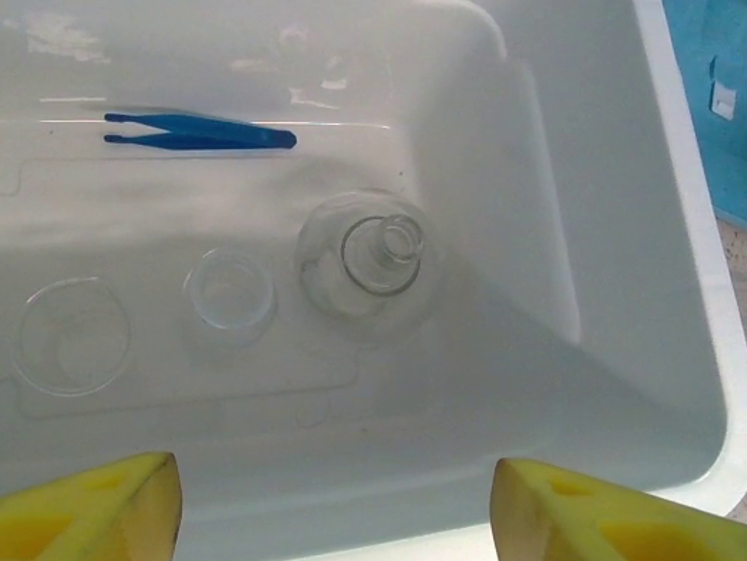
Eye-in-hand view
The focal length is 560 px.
I need to point straight at the thin dark-blue tweezers seen at (200, 132). How much left/right, how much up/down? Use mm. Format: JSON Count right and up as positive.
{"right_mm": -78, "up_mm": 5}
Along the gripper's pointing direction, would the white plastic bin seen at (714, 370) lie beyond a 140 mm advance? Format: JSON
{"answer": false}
Given the gripper's current pointing direction, how far ahead of the fingertips is the thin dark-blue tweezers seen at (200, 132)? Use mm. Format: JSON
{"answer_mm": 251}
Determine the left-right offset of the white plastic bin seen at (714, 370) from the fingertips. Use mm. Format: JSON Count right as positive.
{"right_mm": 115}
